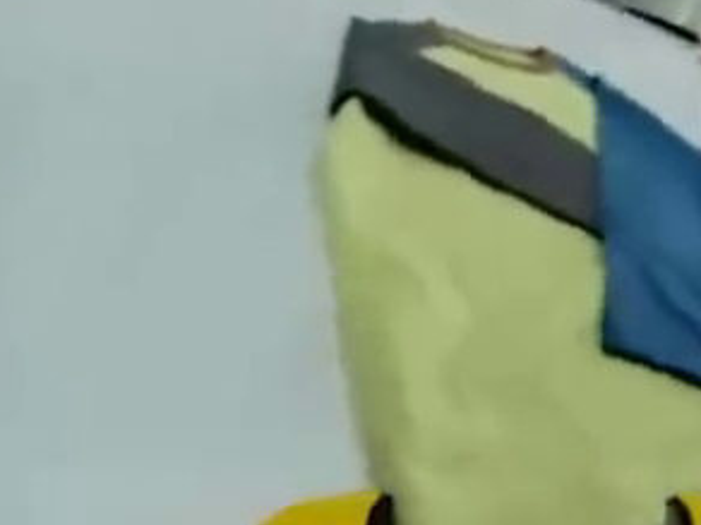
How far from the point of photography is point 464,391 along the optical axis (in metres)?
0.162

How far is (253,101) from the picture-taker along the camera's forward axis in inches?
10.96

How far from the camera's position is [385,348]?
0.169 metres

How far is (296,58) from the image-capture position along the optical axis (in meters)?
0.334

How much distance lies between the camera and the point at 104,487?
0.393 feet

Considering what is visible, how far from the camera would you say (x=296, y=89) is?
30.0 cm

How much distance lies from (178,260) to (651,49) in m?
1.039

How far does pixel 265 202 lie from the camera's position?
0.217 metres

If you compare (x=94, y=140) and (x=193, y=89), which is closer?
(x=94, y=140)

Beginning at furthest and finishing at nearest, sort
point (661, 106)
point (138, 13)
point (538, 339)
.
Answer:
point (661, 106) → point (138, 13) → point (538, 339)

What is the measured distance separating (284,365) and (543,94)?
344 millimetres

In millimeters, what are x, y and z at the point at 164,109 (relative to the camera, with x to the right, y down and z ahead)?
(-105, -79, 256)

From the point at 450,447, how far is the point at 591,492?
0.162 feet

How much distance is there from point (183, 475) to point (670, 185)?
0.350m

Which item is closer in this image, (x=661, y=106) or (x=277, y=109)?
(x=277, y=109)

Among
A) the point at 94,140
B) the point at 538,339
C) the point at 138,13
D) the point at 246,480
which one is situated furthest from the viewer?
the point at 138,13

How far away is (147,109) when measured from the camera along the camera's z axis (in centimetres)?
25.4

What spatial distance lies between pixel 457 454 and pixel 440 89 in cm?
25.7

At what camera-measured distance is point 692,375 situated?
18.2 cm

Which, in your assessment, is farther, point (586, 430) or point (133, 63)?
point (133, 63)

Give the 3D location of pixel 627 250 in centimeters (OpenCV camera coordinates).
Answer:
(14.4, -0.7, 24.0)

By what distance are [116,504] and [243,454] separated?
1.62 inches

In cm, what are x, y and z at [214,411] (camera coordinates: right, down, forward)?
(-4.2, 4.2, 14.5)
